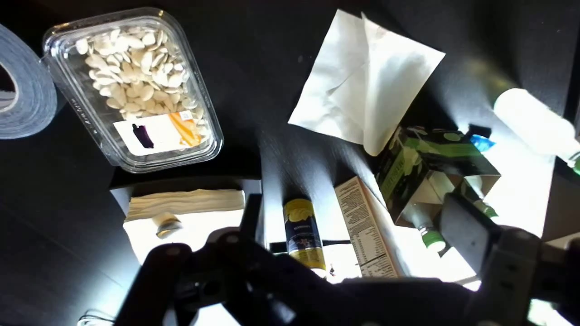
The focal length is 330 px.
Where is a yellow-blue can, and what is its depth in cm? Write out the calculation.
Pixel: (302, 228)
Edge pixels: (286, 238), (318, 232)
Span in the image = √((318 - 286)² + (238 - 232)²) = 33 px
True span ≈ 5.1 cm
Depth = focal length · true span / span in the image = 330 · 5.1 / 33 = 51.0 cm
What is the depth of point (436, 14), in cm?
40.6
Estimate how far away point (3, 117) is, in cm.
38.1
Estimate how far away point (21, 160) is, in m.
0.474
